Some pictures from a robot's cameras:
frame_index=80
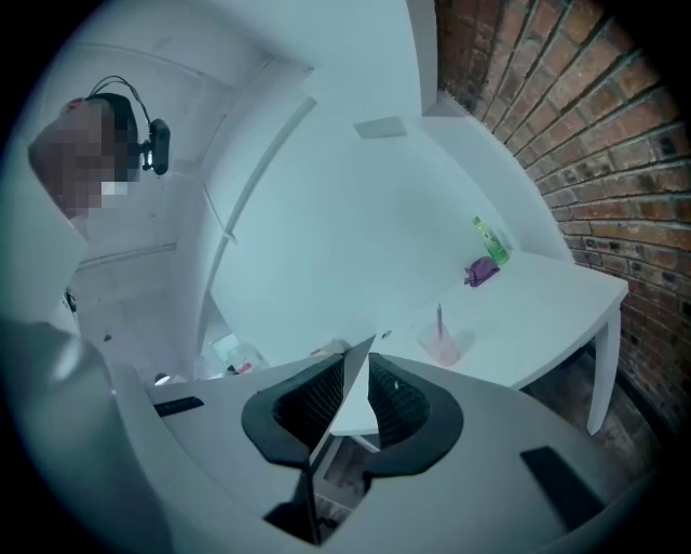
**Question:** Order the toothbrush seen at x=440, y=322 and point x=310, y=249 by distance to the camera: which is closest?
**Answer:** The toothbrush seen at x=440, y=322.

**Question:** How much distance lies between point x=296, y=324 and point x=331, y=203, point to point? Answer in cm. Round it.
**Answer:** 82 cm.

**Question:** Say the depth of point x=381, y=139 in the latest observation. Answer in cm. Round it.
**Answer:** 64 cm.

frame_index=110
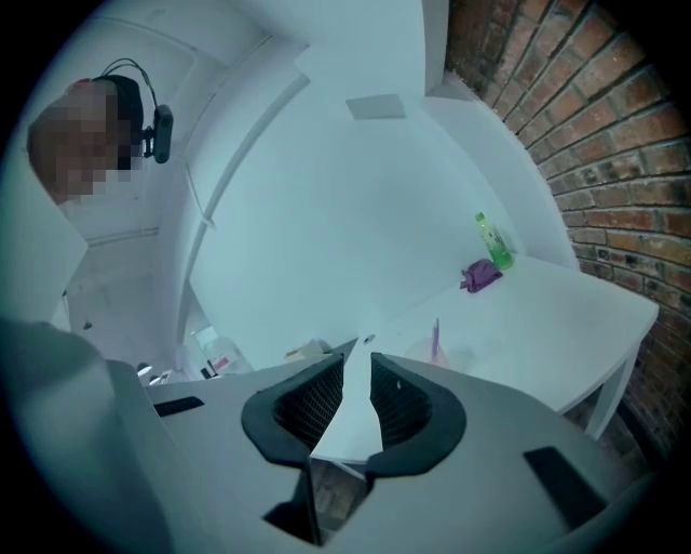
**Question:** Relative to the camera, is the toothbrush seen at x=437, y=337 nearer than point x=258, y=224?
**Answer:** Yep.

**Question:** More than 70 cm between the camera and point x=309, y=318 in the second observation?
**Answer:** Yep.

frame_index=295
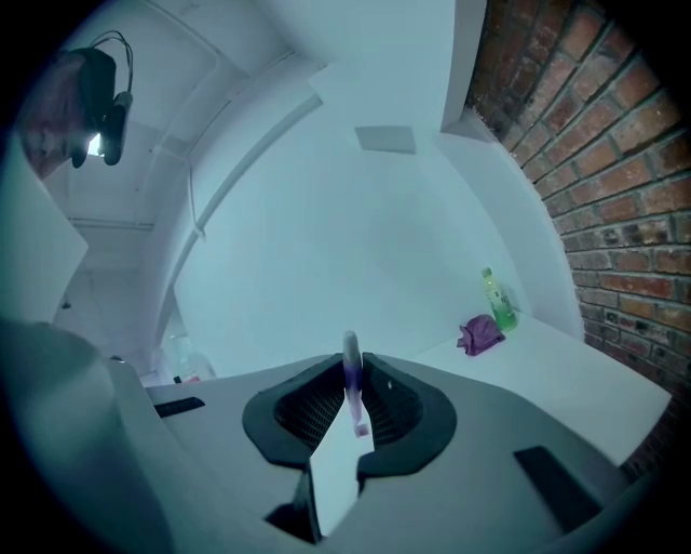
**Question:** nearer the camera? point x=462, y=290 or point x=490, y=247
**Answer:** Point x=490, y=247.

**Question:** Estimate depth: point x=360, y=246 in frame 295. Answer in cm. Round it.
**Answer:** 61 cm.

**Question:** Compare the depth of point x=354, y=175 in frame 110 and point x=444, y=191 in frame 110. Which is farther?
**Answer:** Point x=354, y=175 in frame 110.

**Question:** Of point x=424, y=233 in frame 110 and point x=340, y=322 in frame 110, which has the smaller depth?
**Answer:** Point x=424, y=233 in frame 110.

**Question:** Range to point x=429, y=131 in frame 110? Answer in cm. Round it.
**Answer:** 44 cm.

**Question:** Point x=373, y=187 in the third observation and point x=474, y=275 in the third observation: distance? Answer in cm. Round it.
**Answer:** 49 cm.

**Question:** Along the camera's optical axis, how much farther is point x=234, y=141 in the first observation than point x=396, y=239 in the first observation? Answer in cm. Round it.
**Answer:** 18 cm.

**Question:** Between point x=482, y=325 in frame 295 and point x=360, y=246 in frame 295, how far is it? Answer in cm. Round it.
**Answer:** 51 cm.

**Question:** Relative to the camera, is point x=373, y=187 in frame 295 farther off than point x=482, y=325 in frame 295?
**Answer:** Yep.

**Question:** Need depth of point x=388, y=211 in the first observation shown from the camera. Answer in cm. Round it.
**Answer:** 71 cm.

